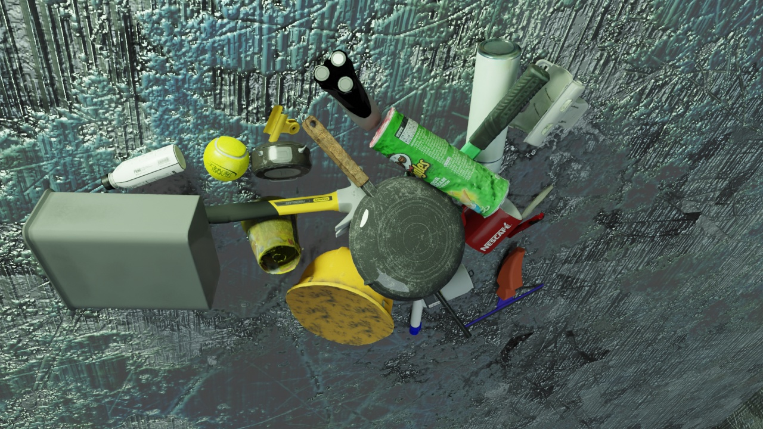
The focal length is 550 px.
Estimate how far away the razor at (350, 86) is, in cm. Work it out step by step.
Opposite edges: (325, 60), (378, 124)
Physical size across the view ≈ 12.3 cm
Size in pixels = √((378 - 325)² + (124 - 60)²) = 83 px
Depth = focal length · physical size / size in pixels = 550 · 12.3 / 83 = 81.5 cm
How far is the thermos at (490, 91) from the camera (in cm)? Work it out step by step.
Opposite edges: (501, 39), (486, 167)
Physical size across the view ≈ 20.9 cm
Size in pixels = √((501 - 486)² + (167 - 39)²) = 129 px
Depth = focal length · physical size / size in pixels = 550 · 20.9 / 129 = 89.1 cm
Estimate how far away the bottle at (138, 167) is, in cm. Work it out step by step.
Opposite edges: (102, 184), (183, 155)
Physical size across the view ≈ 12.6 cm
Size in pixels = √((183 - 102)² + (184 - 155)²) = 86 px
Depth = focal length · physical size / size in pixels = 550 · 12.6 / 86 = 80.6 cm
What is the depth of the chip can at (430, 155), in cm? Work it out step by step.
Opposite edges: (379, 126), (502, 203)
Physical size across the view ≈ 22.6 cm
Size in pixels = √((502 - 379)² + (203 - 126)²) = 145 px
Depth = focal length · physical size / size in pixels = 550 · 22.6 / 145 = 85.7 cm
